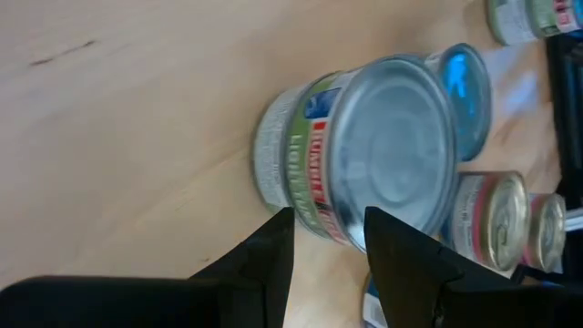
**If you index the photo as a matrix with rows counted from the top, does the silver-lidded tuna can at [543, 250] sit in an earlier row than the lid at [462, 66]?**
no

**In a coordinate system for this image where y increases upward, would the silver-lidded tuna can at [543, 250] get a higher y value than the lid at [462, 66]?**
no

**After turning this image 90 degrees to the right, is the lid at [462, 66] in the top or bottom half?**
bottom

